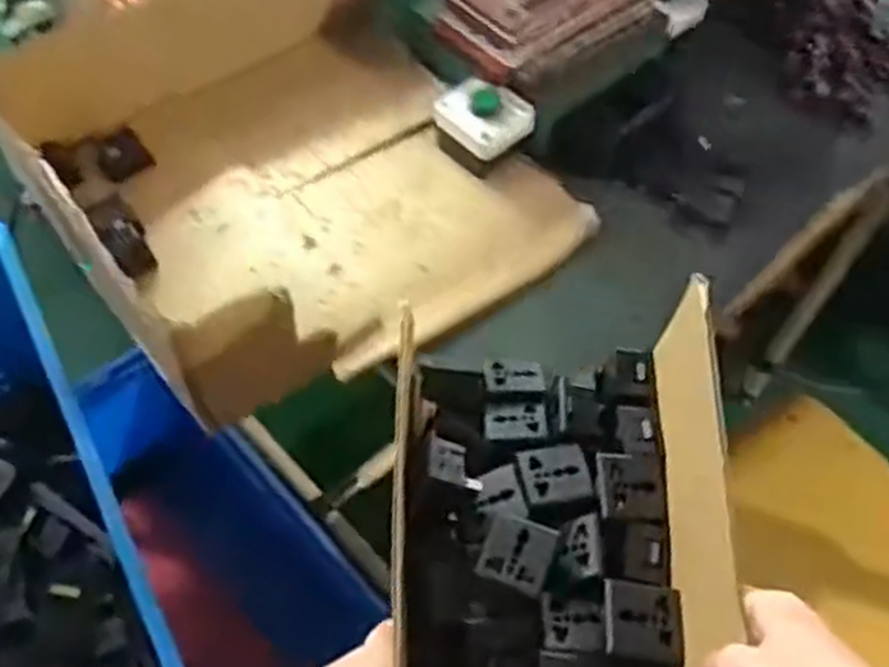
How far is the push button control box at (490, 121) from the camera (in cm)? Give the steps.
Edges: (444, 151), (512, 91)
Actual size ≈ 8.5 cm
Size in pixels = √((512 − 444)² + (151 − 91)²) = 91 px
Focal length ≈ 910 px
Distance = focal length × actual size ÷ size in pixels = 910 × 8.5 ÷ 91 = 85.0 cm
